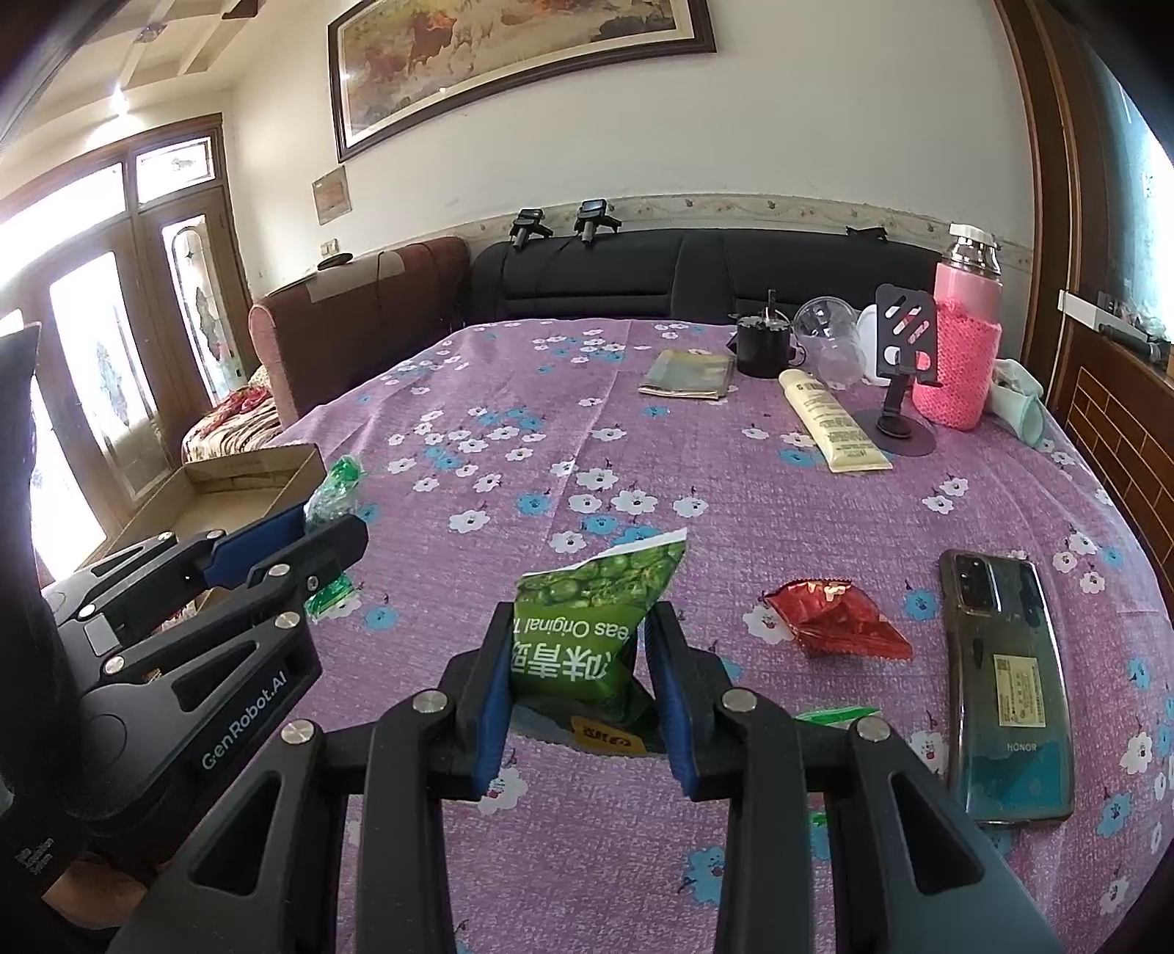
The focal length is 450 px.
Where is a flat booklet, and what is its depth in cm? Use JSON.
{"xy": [690, 382], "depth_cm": 41.6}
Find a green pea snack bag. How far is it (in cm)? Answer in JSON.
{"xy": [588, 632], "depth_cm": 9.7}
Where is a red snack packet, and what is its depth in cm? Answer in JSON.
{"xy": [837, 624], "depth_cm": 15.7}
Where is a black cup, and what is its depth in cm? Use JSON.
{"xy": [764, 346], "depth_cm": 40.9}
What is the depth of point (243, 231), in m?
2.124
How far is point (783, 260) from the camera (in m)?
1.141
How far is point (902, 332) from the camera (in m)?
0.278
